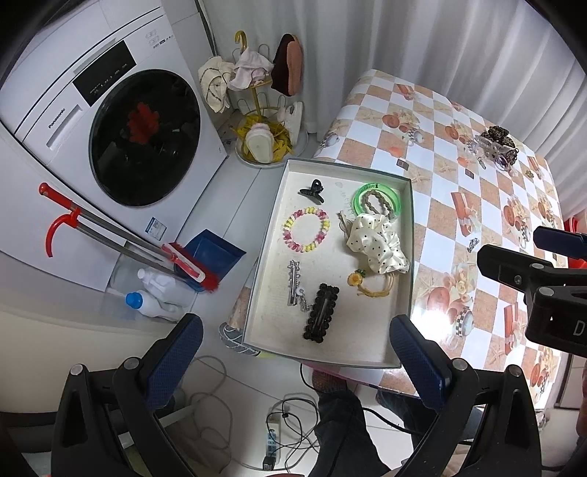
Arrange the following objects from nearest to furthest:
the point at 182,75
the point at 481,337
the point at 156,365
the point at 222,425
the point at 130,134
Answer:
the point at 156,365, the point at 481,337, the point at 130,134, the point at 182,75, the point at 222,425

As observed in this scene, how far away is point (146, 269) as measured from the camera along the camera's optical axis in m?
0.72

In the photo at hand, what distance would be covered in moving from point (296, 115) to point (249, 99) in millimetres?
365

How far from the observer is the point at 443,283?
30.9cm

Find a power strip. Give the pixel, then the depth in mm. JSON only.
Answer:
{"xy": [272, 444], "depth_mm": 653}

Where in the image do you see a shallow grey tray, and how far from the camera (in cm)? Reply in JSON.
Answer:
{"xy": [352, 341], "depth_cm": 29.0}

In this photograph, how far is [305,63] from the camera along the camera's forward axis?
71.6 cm

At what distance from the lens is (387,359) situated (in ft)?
0.91

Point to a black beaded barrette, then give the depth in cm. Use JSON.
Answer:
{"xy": [321, 312], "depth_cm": 29.8}

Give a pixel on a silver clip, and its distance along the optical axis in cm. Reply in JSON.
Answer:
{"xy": [294, 284], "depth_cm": 31.5}

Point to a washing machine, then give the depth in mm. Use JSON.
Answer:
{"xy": [139, 136], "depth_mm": 534}

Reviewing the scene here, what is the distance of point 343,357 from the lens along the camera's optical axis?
0.931 feet

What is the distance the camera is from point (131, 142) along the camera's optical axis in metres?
0.52

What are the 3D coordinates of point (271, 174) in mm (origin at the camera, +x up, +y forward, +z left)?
(383, 1087, 125)

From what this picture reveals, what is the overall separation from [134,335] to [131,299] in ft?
0.71

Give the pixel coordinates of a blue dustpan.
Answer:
(206, 261)

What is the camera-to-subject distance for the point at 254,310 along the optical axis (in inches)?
12.03

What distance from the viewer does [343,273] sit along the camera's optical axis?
0.32 meters

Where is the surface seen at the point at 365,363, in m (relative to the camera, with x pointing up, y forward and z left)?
(-0.150, 0.265, -0.093)

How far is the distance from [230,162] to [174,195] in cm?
40.6

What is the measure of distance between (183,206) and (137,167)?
0.34 meters

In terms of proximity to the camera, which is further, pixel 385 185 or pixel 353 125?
pixel 353 125

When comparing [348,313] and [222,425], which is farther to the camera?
[222,425]
